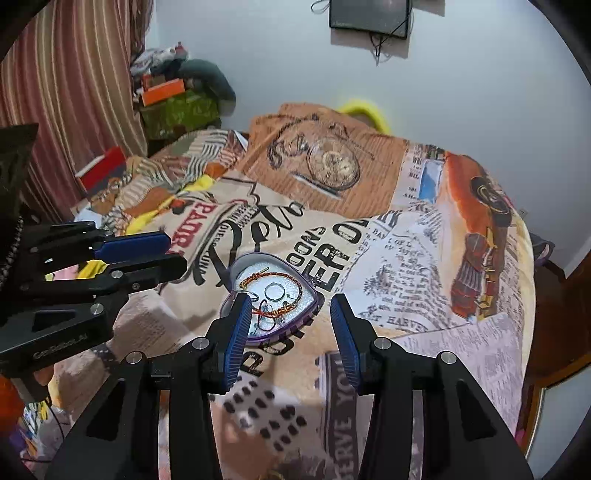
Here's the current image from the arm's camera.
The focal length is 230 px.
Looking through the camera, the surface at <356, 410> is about 149 mm away.
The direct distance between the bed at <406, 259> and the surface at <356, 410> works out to 205 mm.
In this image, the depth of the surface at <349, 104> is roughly 1088 mm.
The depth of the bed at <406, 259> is 280 mm.
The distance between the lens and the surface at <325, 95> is 1106 mm.
